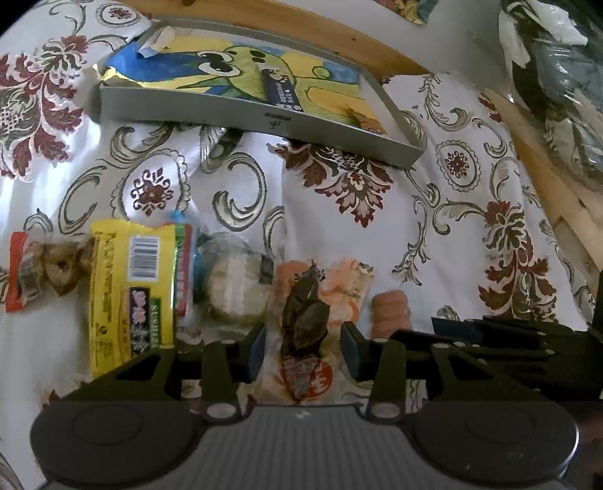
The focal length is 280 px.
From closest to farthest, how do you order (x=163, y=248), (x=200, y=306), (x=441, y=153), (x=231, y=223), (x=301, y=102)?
(x=163, y=248)
(x=200, y=306)
(x=231, y=223)
(x=301, y=102)
(x=441, y=153)

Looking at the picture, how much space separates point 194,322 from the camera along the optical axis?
0.173 metres

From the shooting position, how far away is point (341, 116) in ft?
1.043

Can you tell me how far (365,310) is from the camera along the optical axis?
231 mm

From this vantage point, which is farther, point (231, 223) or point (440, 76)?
point (440, 76)

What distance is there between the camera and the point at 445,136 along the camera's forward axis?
33.9cm

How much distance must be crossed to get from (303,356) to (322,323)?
2.1 centimetres

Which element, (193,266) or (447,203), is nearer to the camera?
(193,266)

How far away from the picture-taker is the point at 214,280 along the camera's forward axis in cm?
17.2

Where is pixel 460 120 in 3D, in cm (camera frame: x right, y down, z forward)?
(23.4, -21.1, 33.0)

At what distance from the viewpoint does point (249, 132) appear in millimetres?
239

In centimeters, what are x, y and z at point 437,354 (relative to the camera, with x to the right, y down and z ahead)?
(4.7, 3.3, 8.7)

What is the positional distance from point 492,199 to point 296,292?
282mm

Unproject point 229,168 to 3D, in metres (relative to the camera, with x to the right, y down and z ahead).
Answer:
(-0.061, -0.077, 0.215)

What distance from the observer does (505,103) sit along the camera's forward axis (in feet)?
1.464

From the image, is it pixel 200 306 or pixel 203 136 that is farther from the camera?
pixel 203 136

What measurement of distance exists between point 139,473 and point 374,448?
0.047 m

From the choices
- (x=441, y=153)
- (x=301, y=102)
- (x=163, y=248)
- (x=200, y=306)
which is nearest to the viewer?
(x=163, y=248)

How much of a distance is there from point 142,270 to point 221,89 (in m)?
0.231

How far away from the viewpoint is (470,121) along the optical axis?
12.61 inches

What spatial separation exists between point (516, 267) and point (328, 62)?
0.420 metres

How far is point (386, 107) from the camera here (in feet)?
1.164

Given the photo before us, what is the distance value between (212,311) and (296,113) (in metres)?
0.182
